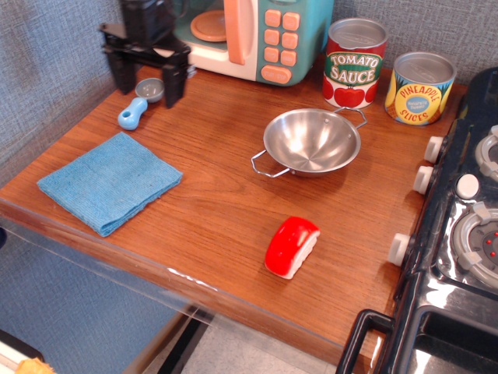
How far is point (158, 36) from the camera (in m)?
0.447
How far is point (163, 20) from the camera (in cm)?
44.6
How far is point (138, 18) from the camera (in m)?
0.425
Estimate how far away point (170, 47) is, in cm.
43.8
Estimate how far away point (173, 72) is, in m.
0.445
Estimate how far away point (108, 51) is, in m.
0.463
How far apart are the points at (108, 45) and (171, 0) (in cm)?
7.7
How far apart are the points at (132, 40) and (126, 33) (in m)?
0.008
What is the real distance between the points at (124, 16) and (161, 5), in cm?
3.6
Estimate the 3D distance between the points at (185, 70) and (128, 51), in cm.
6.5
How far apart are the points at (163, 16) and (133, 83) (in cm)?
8.9
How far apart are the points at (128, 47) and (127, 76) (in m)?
0.031
